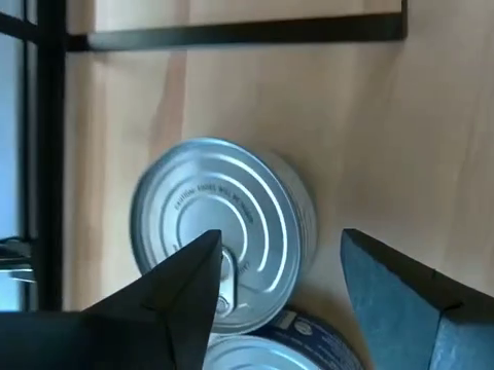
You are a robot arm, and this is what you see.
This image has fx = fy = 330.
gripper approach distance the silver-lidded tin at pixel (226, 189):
32 millimetres
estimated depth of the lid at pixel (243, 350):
143 millimetres
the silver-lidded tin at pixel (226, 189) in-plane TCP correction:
22 millimetres to the left, then 8 millimetres up
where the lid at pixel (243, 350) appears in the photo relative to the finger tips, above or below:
below
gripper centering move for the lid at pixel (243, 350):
15 millimetres to the left, then 60 millimetres down
